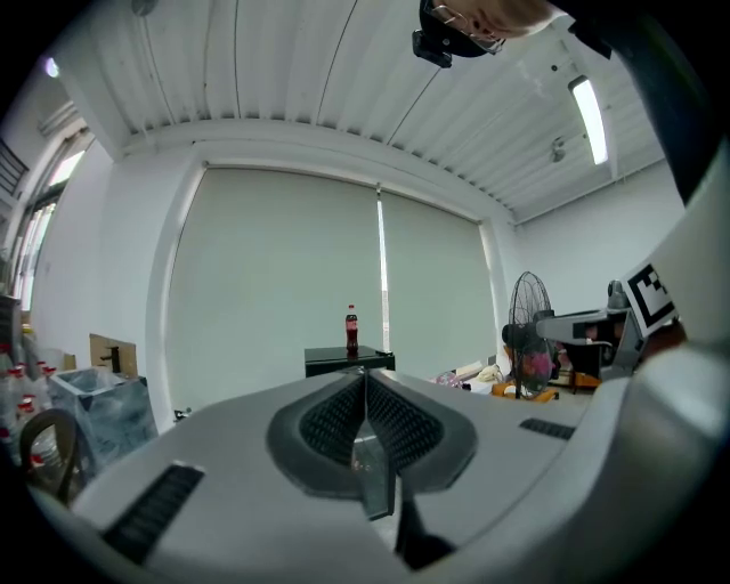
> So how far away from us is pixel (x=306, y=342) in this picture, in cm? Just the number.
116.2
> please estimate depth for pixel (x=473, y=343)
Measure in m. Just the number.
1.818
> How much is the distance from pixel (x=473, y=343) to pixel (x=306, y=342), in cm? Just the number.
186.4
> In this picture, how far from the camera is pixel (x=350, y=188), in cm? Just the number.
156.0
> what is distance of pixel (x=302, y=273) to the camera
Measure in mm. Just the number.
1244
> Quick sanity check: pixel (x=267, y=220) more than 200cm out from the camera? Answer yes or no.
no
